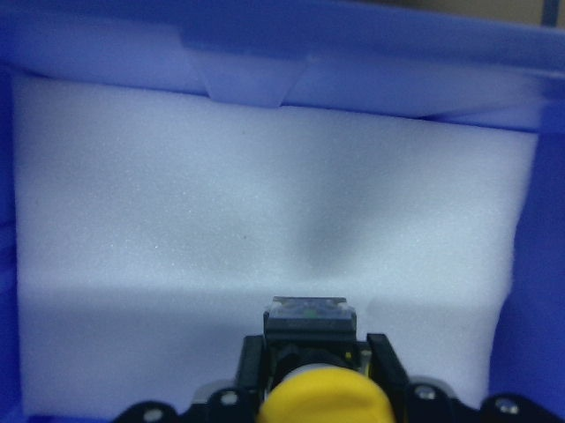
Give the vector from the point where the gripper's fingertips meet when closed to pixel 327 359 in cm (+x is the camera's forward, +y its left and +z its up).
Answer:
(-2.2, -0.3, 0.7)

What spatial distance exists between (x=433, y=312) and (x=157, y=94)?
183 millimetres

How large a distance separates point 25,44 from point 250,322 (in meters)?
0.16

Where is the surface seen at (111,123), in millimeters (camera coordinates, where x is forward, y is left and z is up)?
(196, 82, 42)

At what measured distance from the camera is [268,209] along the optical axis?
209 millimetres

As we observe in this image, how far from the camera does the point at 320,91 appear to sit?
0.498ft

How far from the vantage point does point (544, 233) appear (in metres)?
0.21

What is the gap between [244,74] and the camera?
0.397ft

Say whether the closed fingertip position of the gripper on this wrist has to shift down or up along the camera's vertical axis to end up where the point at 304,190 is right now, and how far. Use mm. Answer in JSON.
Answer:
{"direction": "up", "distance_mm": 68}

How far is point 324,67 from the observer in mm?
108

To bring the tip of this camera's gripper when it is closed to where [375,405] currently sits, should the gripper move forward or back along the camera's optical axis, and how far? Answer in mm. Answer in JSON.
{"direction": "back", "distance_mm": 47}

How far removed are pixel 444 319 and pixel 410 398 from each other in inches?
5.13

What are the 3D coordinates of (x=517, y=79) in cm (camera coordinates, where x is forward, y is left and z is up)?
(10.4, -6.0, 3.4)

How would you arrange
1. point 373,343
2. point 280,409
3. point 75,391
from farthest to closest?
point 75,391, point 373,343, point 280,409

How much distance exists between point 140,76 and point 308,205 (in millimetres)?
99

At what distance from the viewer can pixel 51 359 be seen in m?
0.21

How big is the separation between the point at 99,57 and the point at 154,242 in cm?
10.0

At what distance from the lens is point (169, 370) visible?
8.54 inches

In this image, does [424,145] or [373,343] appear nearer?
[373,343]

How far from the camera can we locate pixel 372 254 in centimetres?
21.8

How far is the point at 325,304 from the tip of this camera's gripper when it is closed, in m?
0.02

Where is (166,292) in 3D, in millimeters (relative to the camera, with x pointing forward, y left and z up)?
(211, 60, -41)

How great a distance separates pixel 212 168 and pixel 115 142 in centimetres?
4.8

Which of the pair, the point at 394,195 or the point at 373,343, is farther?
the point at 394,195

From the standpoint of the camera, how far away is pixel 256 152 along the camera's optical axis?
0.20 metres

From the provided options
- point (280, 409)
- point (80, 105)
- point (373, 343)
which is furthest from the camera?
point (80, 105)
